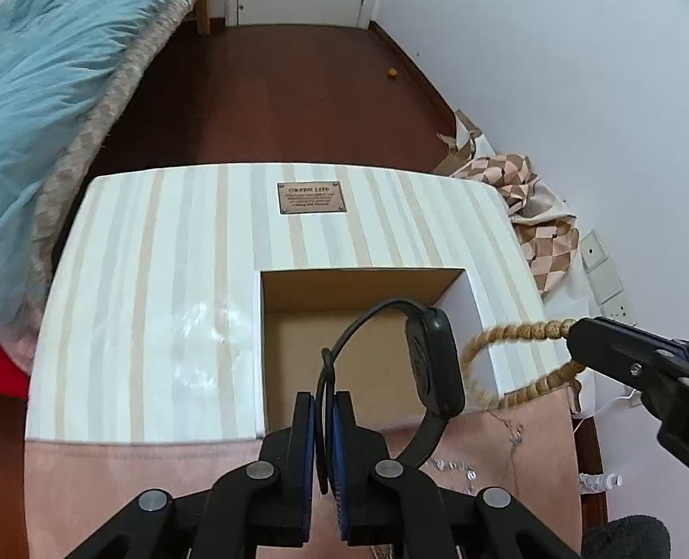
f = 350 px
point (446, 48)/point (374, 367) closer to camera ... point (374, 367)
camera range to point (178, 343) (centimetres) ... 28
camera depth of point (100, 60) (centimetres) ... 41
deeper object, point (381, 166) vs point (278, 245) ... point (381, 166)
